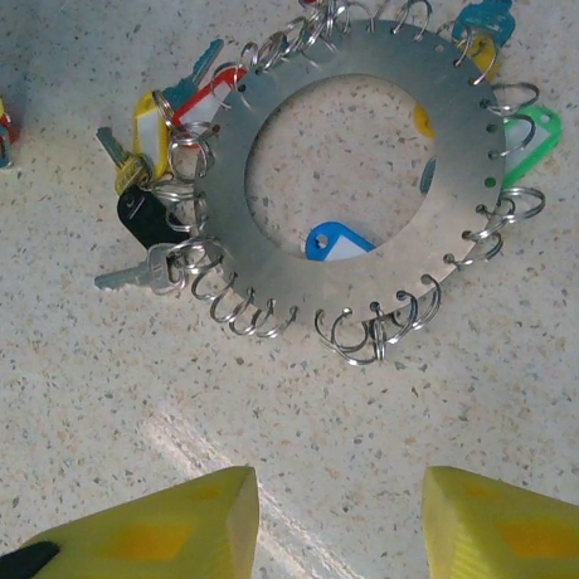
Would pulling the blue-tagged key at <180, 93> to the left bring it closer to the centre of the photo?
(A) no
(B) yes
A
If the image were rotated 90 degrees counterclockwise, would the blue-tagged key at <180, 93> be below or above the blue tag at <331, 242>?
(A) above
(B) below
B
